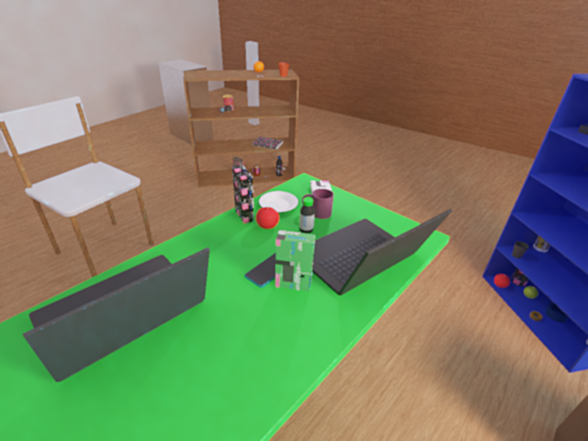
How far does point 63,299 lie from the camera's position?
3.017 ft

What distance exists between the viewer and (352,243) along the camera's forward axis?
115.6 centimetres

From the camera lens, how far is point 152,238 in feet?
7.401

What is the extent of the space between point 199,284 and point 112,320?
0.205m

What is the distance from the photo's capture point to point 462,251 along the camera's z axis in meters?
2.340

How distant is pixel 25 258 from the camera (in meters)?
2.138

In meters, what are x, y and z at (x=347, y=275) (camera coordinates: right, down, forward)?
(0.154, 0.157, 1.030)

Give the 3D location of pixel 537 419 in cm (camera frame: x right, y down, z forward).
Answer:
(98.8, 80.5, 145.6)

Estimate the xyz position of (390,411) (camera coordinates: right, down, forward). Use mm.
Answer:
(391, 776, 1463)

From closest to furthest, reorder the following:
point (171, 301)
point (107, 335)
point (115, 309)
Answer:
point (115, 309), point (107, 335), point (171, 301)

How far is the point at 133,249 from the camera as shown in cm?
224.2

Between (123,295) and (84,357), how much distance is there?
0.619ft

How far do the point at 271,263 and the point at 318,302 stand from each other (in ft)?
0.640

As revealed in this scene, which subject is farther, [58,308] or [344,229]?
[344,229]

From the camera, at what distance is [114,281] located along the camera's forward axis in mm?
979

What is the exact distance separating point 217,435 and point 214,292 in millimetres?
372

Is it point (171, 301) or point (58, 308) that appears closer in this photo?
point (171, 301)

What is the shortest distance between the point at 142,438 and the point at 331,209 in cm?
86.1

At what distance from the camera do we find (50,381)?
2.466 feet

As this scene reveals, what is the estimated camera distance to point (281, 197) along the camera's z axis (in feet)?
4.537

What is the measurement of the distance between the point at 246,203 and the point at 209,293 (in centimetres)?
35.1

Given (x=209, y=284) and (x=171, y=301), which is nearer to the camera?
(x=171, y=301)

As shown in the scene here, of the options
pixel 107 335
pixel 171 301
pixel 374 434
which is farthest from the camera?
pixel 374 434
